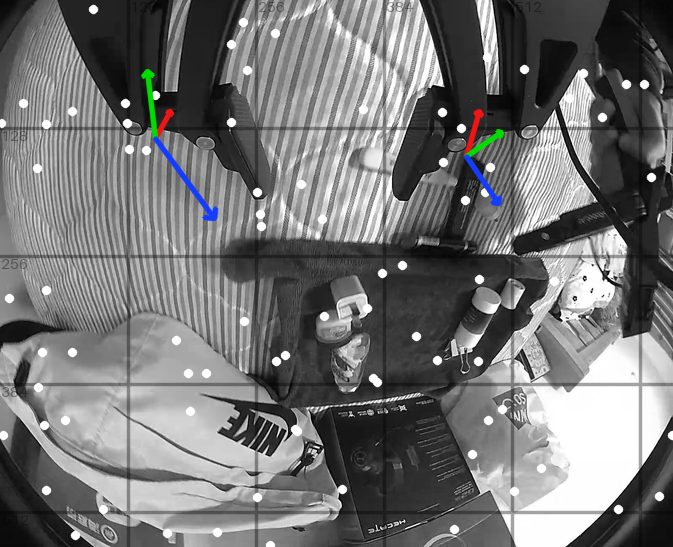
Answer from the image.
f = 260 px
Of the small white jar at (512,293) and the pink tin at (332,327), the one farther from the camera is the small white jar.
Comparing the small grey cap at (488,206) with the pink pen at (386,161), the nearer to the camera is the pink pen.
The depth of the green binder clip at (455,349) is 12.5 in.
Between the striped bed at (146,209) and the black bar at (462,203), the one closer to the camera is the striped bed.
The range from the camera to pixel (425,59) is 5.6 in.
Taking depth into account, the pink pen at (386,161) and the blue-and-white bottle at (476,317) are 8.4 in apart.
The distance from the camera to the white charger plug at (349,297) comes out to 8.2 in.
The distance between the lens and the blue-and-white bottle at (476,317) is 10.6 in.
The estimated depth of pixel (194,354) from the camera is 8.3 in.
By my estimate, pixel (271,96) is 5.7 in from the camera.
